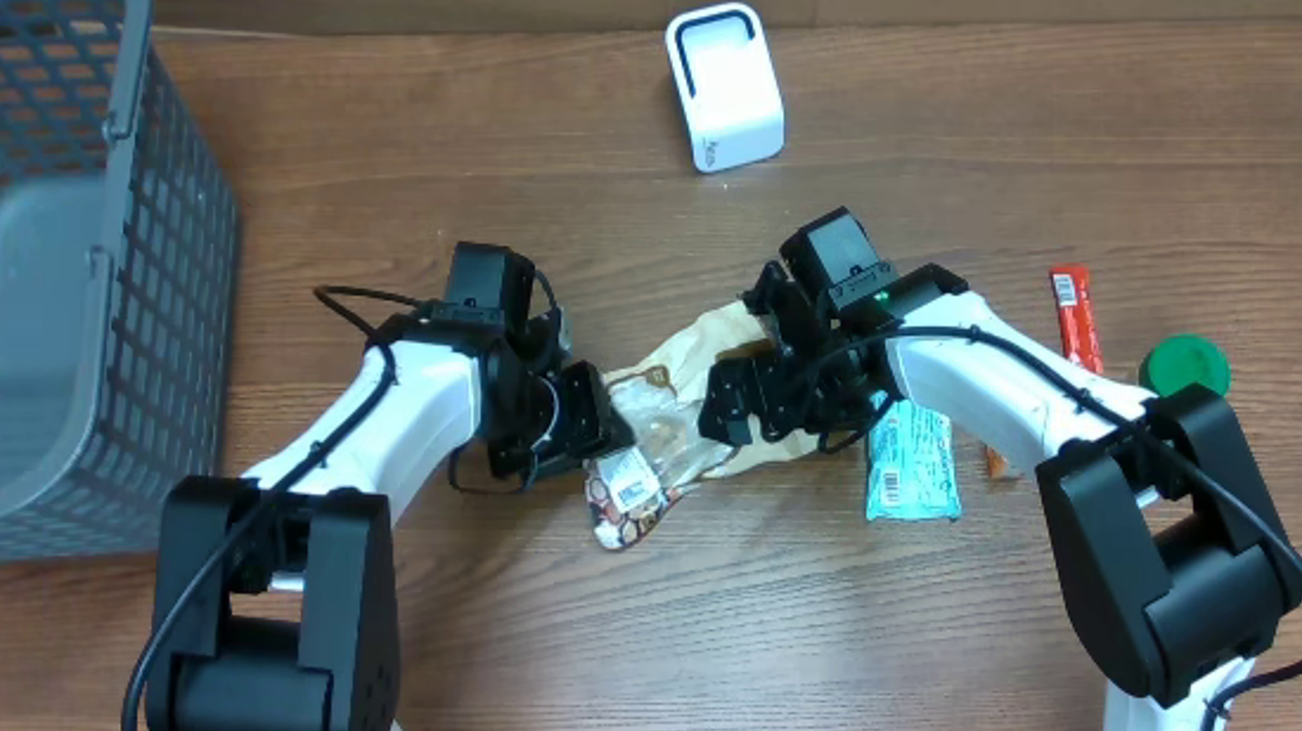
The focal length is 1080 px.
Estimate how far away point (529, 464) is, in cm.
82.1
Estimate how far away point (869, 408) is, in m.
0.864
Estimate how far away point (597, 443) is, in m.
0.824
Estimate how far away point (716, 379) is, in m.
0.829
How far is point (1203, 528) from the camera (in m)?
0.517
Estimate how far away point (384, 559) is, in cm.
47.6
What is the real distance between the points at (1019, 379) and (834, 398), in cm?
24.1
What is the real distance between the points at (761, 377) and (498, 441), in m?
0.201
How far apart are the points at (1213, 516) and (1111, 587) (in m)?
0.077
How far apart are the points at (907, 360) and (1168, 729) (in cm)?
24.5
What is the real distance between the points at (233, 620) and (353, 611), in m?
0.070
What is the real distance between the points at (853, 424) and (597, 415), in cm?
20.4
